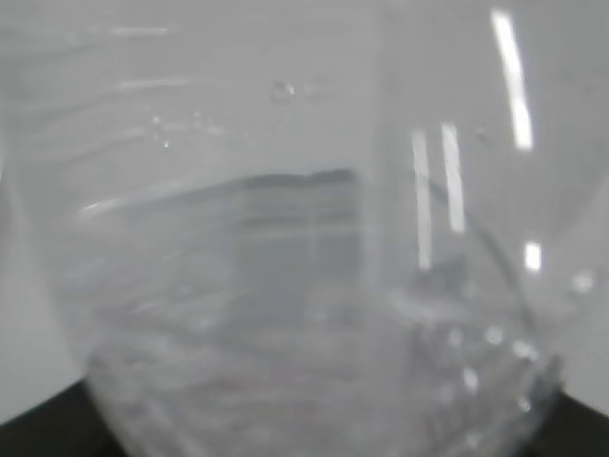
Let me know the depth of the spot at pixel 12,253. 39.4 cm
